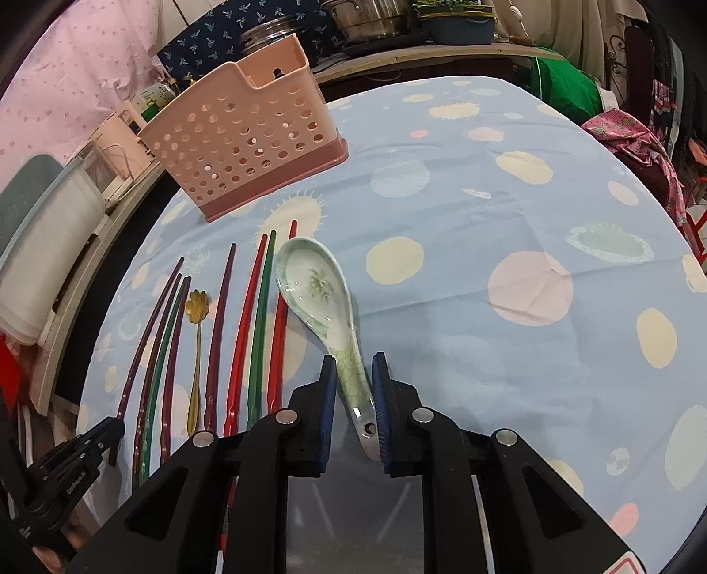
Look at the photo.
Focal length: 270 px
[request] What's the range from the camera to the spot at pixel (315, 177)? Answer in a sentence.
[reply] It's about 0.241 m away.
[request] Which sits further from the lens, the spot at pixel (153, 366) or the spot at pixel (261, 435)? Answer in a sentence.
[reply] The spot at pixel (153, 366) is further.
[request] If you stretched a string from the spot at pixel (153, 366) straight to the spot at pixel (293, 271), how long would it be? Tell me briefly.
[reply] Roughly 0.165 m in a straight line.
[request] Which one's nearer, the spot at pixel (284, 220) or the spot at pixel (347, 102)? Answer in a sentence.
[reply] That would be the spot at pixel (284, 220).
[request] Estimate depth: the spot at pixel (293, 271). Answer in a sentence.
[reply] Its depth is about 0.149 m.
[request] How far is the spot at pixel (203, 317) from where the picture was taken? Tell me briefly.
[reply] Looks like 0.193 m.
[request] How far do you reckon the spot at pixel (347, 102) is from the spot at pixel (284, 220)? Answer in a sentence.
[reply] It's about 0.310 m.
